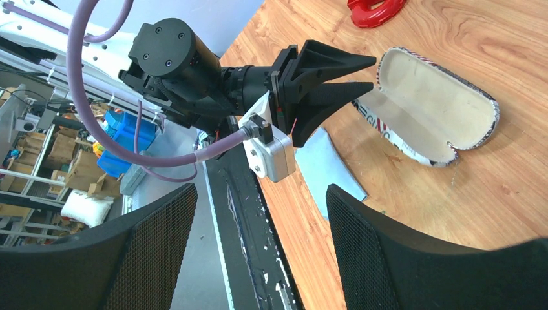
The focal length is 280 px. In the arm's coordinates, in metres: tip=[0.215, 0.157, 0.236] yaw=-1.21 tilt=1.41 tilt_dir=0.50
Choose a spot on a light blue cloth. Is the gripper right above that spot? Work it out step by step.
Light blue cloth: pixel (324, 170)
Spot straight below the gripper: (407, 246)
Offset right in the image ≈ -0.092 m
Offset up in the image ≈ 0.117 m
Image right, in the arm's axes = (cos(yaw), sin(yaw)) = (cos(-1.21), sin(-1.21)) = (0.353, -0.936)
Image up, in the arm's axes = (-sin(yaw), cos(yaw)) = (0.936, 0.353)
Move = offset right × image right + offset up × image up = -0.092 × (0.353, -0.936) + 0.117 × (0.936, 0.353) = (0.077, 0.127) m
New position = tip + move = (0.215, 0.157) + (0.077, 0.127) = (0.292, 0.284) m
Distance to move = √(0.077² + 0.127²) = 0.149 m
Lined up (within 0.02 m)? 0.149 ≥ 0.02, so no
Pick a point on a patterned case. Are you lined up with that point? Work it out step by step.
Patterned case: pixel (419, 57)
Spot straight below the gripper: (407, 246)
Offset right in the image ≈ 0.073 m
Offset up in the image ≈ 0.186 m
Image right, in the arm's axes = (cos(yaw), sin(yaw)) = (cos(-1.21), sin(-1.21)) = (0.353, -0.936)
Image up, in the arm's axes = (-sin(yaw), cos(yaw)) = (0.936, 0.353)
Move = offset right × image right + offset up × image up = 0.073 × (0.353, -0.936) + 0.186 × (0.936, 0.353) = (0.200, -0.003) m
New position = tip + move = (0.215, 0.157) + (0.200, -0.003) = (0.415, 0.154) m
Distance to move = √(0.200² + (-0.003)²) = 0.200 m
Lined up (within 0.02 m)? 0.200 ≥ 0.02, so no
